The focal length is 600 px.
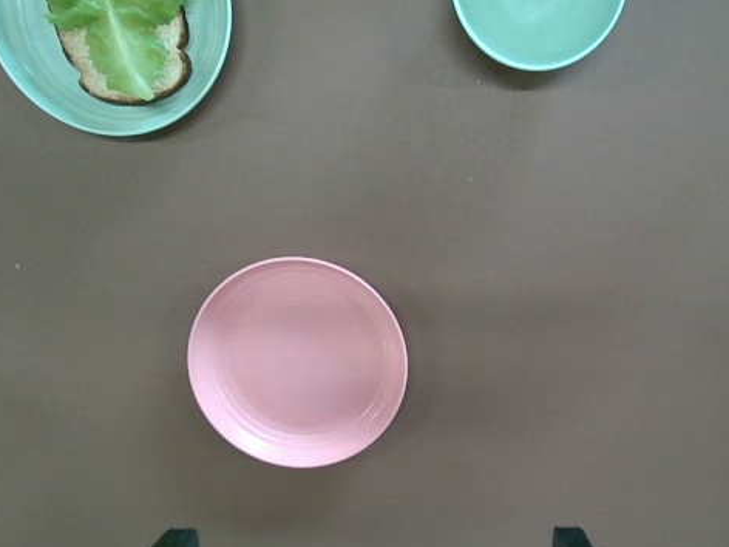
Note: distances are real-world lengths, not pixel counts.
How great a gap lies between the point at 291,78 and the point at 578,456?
0.438 m

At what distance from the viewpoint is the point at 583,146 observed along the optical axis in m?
0.516

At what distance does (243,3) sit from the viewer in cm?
52.2

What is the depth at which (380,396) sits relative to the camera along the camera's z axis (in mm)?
556

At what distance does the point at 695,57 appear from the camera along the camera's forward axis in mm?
498

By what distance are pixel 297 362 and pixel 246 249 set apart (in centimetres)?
11.4

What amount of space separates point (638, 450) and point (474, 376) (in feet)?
0.588

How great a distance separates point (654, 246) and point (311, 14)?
14.17 inches

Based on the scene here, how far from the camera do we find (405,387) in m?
0.561

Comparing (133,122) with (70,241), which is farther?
(70,241)

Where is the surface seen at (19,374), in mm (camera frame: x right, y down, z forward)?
(-327, 97, 589)

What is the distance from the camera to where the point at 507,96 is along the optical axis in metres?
0.515

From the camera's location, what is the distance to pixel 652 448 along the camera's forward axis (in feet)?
1.807

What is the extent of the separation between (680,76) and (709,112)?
4.1 centimetres

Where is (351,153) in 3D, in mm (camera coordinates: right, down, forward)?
(-10, -104, 533)

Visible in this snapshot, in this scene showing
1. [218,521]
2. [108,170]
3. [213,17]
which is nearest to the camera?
[213,17]

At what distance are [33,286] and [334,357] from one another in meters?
0.284

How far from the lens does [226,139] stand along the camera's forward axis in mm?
540

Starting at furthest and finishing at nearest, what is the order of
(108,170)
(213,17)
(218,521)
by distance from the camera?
1. (218,521)
2. (108,170)
3. (213,17)

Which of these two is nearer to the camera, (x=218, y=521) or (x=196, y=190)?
(x=196, y=190)

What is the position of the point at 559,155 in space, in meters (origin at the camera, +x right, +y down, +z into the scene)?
(0.171, -0.103, 0.519)

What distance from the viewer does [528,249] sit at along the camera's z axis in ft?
1.747
